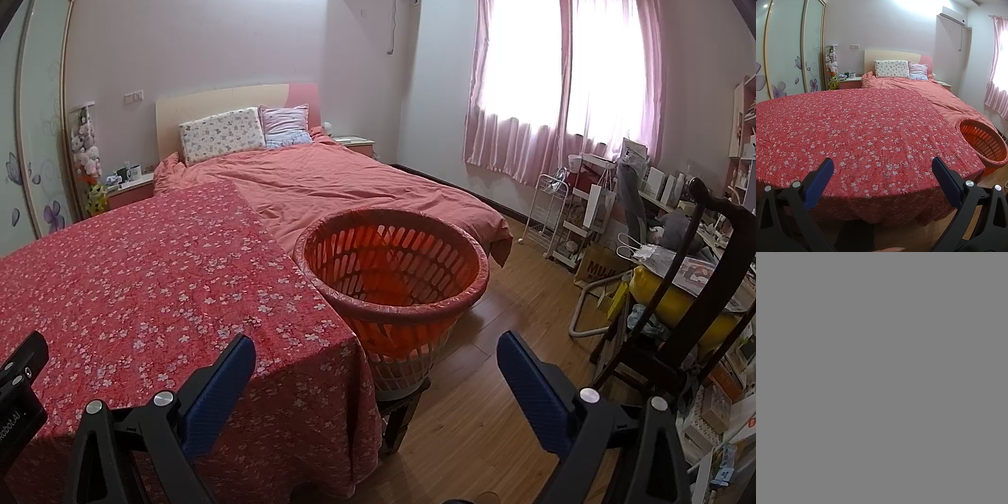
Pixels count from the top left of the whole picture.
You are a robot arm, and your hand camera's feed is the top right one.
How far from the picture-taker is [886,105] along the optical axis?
455 millimetres

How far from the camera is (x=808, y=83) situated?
1.533 m

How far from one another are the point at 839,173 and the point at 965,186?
8.02 inches

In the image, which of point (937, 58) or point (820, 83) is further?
point (937, 58)

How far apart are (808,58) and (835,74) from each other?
28.34 inches

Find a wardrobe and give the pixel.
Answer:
(786, 58)

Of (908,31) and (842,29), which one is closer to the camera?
(842,29)

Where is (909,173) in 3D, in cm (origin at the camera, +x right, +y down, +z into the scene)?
(5.2, 9.1, 21.1)

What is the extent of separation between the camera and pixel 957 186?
65mm

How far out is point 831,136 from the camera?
0.290 m

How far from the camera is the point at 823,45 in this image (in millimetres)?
1770

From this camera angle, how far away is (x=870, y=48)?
2012 mm

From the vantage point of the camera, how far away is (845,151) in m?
0.251

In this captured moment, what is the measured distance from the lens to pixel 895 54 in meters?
2.069

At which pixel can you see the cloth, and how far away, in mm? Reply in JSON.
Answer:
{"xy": [845, 136], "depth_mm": 294}

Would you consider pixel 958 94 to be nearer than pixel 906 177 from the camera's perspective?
No

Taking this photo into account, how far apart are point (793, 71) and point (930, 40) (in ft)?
8.732

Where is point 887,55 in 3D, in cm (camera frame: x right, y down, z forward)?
(10.4, -138.6, 206.4)

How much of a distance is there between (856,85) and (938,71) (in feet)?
6.365
